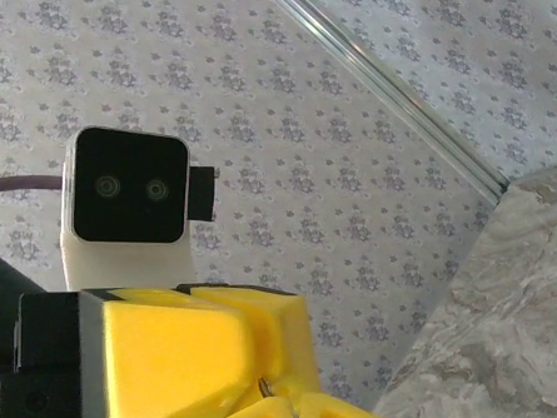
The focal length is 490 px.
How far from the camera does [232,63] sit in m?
0.831

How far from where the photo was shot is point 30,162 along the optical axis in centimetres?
72.0

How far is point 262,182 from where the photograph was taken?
0.811 metres

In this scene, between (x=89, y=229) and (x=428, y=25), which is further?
(x=428, y=25)

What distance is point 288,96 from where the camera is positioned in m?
0.848

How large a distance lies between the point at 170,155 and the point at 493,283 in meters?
0.621

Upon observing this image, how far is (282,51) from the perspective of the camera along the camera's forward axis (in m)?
0.859

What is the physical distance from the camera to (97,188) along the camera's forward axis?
0.180 m

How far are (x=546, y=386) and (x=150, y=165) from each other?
0.486 metres

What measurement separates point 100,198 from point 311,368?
10.2 cm

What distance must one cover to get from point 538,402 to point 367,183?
0.465 meters

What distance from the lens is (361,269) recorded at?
2.734 ft

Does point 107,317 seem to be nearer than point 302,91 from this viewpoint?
Yes

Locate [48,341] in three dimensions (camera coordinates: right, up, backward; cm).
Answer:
(-7.4, -4.3, -15.7)

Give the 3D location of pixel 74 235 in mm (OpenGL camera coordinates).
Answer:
(-75, -10, -180)

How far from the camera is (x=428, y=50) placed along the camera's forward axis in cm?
78.2

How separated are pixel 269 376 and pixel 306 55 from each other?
822 mm

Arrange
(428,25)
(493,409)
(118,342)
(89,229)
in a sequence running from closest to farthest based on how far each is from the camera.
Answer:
(118,342), (89,229), (493,409), (428,25)

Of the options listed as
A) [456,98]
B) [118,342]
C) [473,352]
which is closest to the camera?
[118,342]

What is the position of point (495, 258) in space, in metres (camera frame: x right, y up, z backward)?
(0.330, -0.075, -0.732)

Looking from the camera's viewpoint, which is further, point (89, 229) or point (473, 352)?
point (473, 352)

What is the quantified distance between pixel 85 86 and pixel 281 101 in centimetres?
30.9

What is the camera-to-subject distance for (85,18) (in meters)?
0.779
